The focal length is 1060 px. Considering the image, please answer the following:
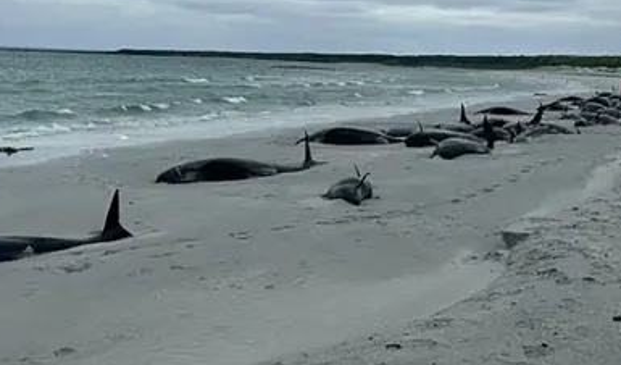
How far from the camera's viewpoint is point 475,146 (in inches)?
755

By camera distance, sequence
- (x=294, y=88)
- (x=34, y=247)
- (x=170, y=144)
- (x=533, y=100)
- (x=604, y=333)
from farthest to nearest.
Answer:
(x=294, y=88)
(x=533, y=100)
(x=170, y=144)
(x=34, y=247)
(x=604, y=333)

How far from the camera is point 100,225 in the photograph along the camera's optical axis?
11.1 metres

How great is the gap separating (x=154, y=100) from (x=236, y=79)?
3307 centimetres

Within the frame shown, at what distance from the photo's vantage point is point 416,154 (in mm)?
19552

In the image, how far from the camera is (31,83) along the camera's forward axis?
5691cm

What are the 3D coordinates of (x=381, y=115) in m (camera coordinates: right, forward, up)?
(2.41, 36.07, 2.27)

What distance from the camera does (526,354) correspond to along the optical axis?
577 centimetres

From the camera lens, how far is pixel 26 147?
21.4 meters

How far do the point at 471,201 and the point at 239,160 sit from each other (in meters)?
4.52

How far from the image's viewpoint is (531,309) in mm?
6757

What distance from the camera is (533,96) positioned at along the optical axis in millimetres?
54068

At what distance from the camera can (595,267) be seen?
7.93 meters

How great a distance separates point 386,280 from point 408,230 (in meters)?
2.19

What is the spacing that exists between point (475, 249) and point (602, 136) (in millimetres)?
15149

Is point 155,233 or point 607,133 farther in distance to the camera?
point 607,133

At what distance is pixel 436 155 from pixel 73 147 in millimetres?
7751

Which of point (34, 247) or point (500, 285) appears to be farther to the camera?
point (34, 247)

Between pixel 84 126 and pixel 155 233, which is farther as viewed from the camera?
pixel 84 126

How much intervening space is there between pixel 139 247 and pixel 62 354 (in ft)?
10.8

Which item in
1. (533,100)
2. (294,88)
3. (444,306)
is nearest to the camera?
(444,306)

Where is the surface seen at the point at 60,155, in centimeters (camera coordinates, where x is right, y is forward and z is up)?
(-465, 1957, 50)

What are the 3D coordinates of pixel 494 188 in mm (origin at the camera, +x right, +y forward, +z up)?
(2410, 13930, -76)
